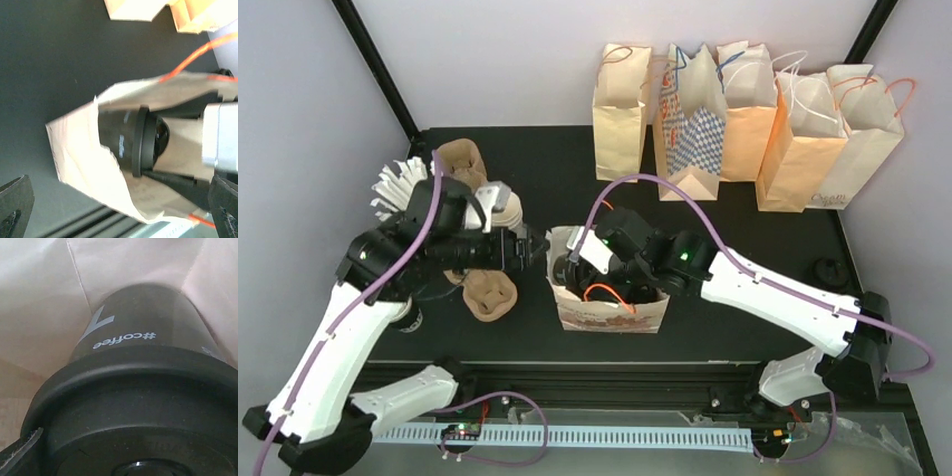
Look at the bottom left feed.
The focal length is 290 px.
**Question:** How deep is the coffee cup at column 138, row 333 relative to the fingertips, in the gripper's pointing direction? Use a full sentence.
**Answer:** The remaining forward travel before the fingers are even with the coffee cup at column 138, row 333 is 1.9 centimeters.

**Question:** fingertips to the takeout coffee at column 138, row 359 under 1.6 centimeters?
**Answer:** no

